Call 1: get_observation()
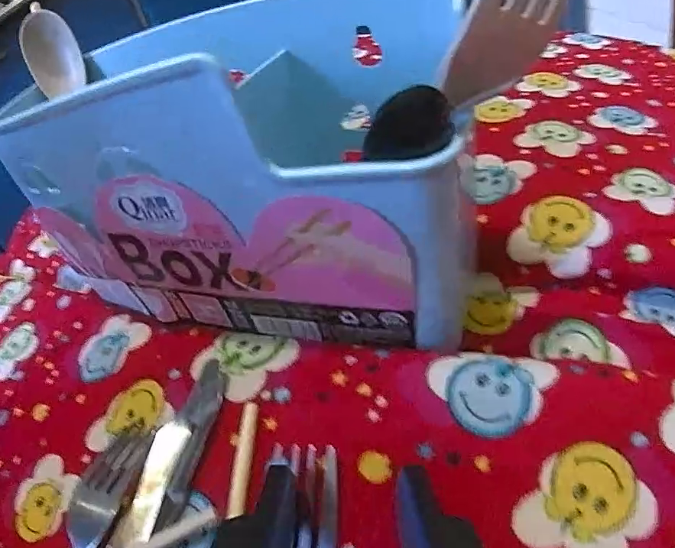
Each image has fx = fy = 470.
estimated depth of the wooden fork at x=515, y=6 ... 8.8cm.
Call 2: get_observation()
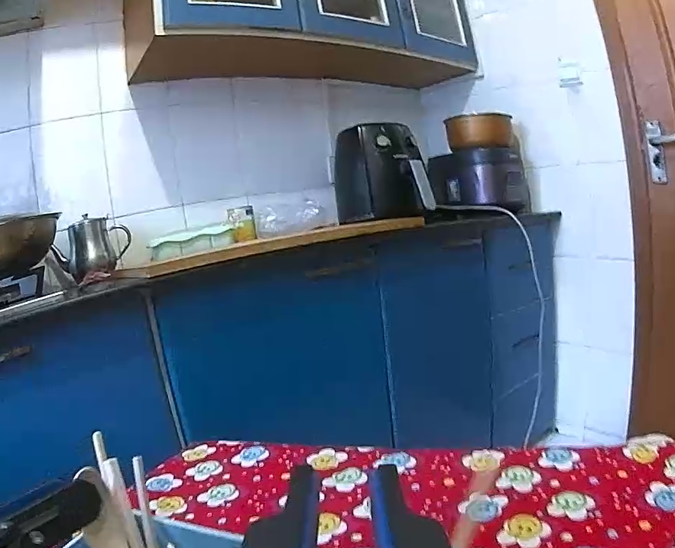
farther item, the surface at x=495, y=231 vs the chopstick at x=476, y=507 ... The surface at x=495, y=231.
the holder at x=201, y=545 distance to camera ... 19.4cm.
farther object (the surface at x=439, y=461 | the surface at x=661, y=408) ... The surface at x=661, y=408.
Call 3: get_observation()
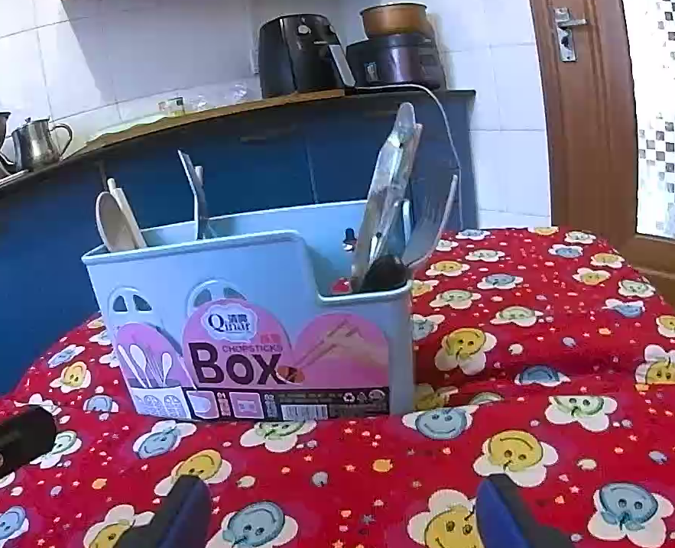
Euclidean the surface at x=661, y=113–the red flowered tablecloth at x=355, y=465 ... 142.6cm.
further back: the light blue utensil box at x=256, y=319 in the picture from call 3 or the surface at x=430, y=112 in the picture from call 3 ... The surface at x=430, y=112 in the picture from call 3.
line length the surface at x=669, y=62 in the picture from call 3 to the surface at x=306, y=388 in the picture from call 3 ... 143.1cm.
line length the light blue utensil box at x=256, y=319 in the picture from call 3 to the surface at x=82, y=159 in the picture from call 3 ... 65.6cm.
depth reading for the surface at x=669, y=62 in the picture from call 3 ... 101.7cm.
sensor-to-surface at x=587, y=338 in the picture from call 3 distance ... 27.6cm.
